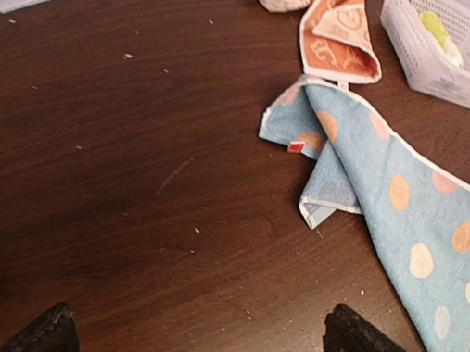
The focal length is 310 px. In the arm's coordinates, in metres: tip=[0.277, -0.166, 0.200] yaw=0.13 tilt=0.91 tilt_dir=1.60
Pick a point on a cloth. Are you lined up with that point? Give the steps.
Cloth: at (424, 214)
Where the gripper would land if it went straight down: (173, 317)
Gap right in the image ≈ 0.318 m
Gap up in the image ≈ 0.101 m
Image right, in the arm's axes = (cos(yaw), sin(yaw)) = (cos(0.13), sin(0.13)) = (0.992, 0.130)
Image up, in the arm's axes = (-sin(yaw), cos(yaw)) = (-0.130, 0.992)
Move = gap right · image right + gap up · image up = 0.318 · (0.992, 0.130) + 0.101 · (-0.130, 0.992) = (0.302, 0.142) m
Target = tip + move = (0.277, -0.166) + (0.302, 0.142) = (0.579, -0.024) m
Length of the move = √(0.302² + 0.142²) = 0.334 m
Lined up (within 0.02 m)? 0.334 ≥ 0.02, so no
